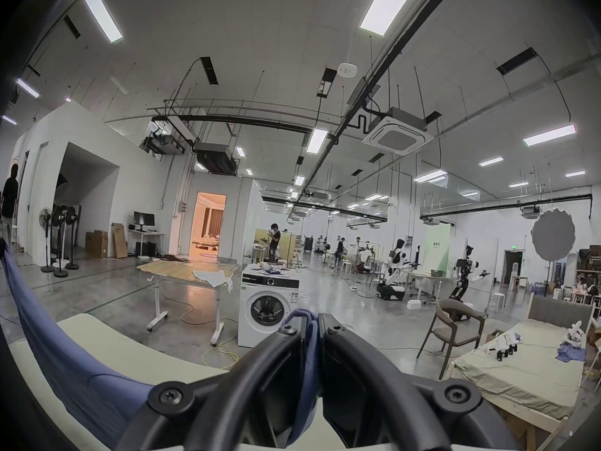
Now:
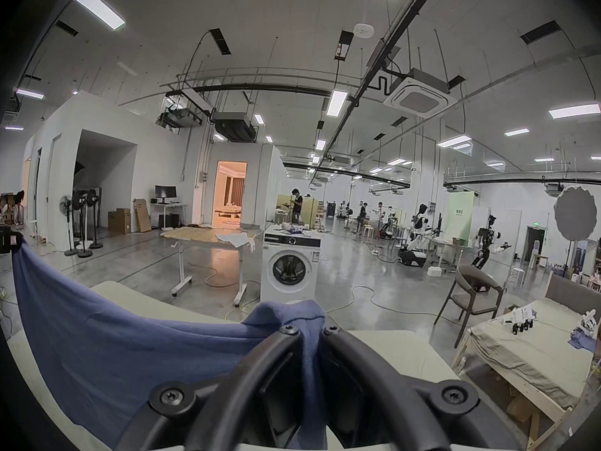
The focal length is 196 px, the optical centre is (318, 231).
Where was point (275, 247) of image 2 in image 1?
[253, 288]
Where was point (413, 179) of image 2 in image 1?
[390, 214]
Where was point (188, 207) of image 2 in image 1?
[165, 236]
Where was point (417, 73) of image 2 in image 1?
[395, 112]
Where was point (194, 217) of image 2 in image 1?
[171, 248]
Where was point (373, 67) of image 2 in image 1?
[353, 105]
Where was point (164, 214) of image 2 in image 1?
[142, 242]
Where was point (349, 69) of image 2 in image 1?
[330, 107]
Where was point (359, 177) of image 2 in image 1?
[337, 212]
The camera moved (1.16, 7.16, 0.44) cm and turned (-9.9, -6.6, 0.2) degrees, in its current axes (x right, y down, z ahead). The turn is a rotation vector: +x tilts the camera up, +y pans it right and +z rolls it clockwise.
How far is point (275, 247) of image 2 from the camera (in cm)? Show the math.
Match in image 1: (253, 288)
Lens distortion: small
Corrected for the turn = (253, 288) rotated by (9.9, 6.6, -0.2) degrees = (279, 252)
Parallax in y = 252 - 247 = 5 px, too small to triangulate
Estimated depth: about 196.5 cm
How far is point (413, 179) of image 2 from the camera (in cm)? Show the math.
Match in image 1: (390, 214)
Lens distortion: too large to triangulate
Estimated depth: about 675.4 cm
